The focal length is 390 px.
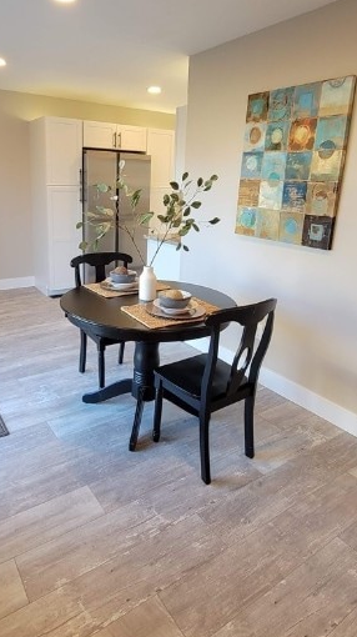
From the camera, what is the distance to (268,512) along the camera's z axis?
6.26ft

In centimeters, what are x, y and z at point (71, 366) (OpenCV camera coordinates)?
(-85, 36, 312)

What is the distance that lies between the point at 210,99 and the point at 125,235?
224 centimetres

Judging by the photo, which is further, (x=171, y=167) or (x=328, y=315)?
(x=171, y=167)

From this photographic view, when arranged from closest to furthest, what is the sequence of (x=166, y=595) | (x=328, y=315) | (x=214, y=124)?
(x=166, y=595)
(x=328, y=315)
(x=214, y=124)

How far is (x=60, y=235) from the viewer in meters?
4.61

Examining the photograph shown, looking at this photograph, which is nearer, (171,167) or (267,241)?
(267,241)

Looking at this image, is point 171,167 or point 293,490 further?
point 171,167

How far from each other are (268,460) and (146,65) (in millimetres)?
3287

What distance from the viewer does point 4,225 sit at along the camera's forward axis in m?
4.84

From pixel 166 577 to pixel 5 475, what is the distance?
93cm

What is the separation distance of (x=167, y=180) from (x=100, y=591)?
4729mm

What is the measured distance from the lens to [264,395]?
2.91 metres

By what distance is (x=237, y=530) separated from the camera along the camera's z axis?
1.81 m

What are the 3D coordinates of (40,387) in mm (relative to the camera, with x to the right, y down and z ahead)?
(-980, 475, 2804)

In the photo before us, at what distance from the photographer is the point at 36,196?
4.75 metres

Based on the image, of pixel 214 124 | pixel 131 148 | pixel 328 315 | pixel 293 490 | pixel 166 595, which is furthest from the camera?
pixel 131 148

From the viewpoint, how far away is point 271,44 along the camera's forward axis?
2474mm

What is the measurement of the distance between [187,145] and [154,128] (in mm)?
2501

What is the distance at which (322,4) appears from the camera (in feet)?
7.04

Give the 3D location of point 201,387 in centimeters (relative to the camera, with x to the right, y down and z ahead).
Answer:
(10, 32, 192)

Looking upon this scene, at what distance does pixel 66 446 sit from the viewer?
2238 millimetres

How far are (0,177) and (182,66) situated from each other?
2658mm
